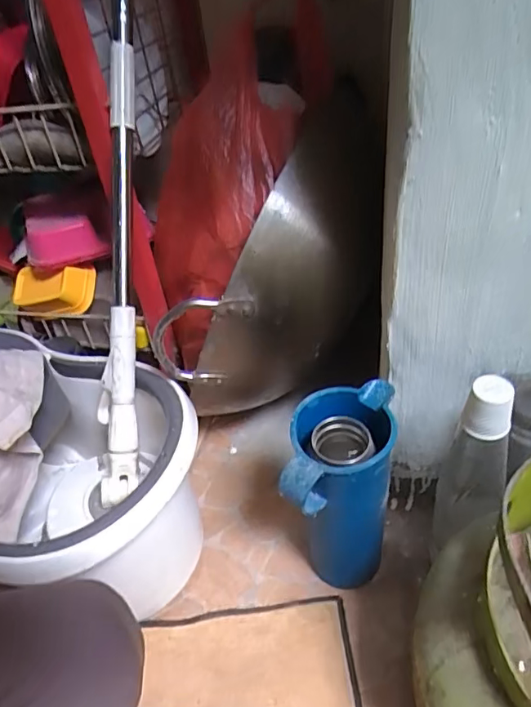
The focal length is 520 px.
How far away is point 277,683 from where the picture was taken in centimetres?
50.5

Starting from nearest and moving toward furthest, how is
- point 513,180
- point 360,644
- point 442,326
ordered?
point 513,180 < point 442,326 < point 360,644

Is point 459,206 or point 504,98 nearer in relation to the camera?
point 504,98

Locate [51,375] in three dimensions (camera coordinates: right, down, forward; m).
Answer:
(-0.260, 0.027, 0.630)

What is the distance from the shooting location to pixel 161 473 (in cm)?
47.5

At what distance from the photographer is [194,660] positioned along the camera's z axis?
529mm

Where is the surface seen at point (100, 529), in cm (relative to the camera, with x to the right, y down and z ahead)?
(-13.7, 14.7, 43.1)

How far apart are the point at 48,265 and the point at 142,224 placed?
14.6cm

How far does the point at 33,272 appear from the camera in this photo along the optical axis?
73.8cm

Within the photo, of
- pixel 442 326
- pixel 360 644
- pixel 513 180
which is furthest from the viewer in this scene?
pixel 360 644

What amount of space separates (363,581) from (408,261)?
0.352m

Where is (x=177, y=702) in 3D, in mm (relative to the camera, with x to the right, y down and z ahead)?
(-85, 338, 502)

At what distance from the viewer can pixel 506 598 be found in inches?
14.59

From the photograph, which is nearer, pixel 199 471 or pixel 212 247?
pixel 212 247

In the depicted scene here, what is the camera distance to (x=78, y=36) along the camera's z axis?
50.2cm

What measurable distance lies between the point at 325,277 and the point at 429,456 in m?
0.233

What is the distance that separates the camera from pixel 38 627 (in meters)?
0.323

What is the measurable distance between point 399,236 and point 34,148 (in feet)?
1.523

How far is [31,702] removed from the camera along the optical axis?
0.299 meters

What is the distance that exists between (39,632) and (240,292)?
314 mm

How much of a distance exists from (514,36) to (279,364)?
372 mm

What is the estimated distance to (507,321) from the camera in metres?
0.448

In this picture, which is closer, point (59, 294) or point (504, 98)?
point (504, 98)
